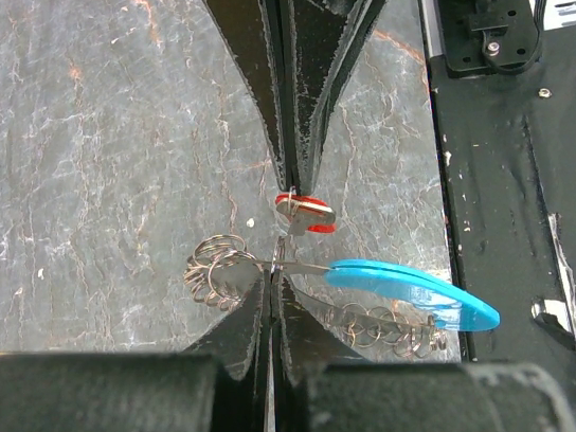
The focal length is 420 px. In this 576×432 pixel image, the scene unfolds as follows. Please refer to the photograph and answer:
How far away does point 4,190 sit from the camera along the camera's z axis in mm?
417

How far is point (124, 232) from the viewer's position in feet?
1.20

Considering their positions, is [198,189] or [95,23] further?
[95,23]

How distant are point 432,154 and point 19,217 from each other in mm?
387

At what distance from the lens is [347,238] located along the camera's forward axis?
12.50 inches

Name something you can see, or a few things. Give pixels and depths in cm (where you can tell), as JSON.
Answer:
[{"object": "red key", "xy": [305, 208], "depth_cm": 15.4}, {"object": "coil", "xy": [217, 275]}]

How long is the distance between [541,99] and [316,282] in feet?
0.73

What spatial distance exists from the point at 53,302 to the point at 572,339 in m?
0.40

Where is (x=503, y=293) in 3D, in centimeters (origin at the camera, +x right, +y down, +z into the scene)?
(14.4, 5.2, 27.8)

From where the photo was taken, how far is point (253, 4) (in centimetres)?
9.9

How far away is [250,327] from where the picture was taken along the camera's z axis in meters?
0.09

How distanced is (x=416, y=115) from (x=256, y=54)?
0.864ft

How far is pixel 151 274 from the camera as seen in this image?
34.3 centimetres

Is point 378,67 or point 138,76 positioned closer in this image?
point 378,67

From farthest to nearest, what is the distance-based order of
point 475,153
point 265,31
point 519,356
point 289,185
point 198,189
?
point 198,189
point 475,153
point 519,356
point 289,185
point 265,31

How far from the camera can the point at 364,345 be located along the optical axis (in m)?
0.28

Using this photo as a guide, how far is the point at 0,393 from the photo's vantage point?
0.03 meters

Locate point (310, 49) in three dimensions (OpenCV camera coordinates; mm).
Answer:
(6, -42, 106)
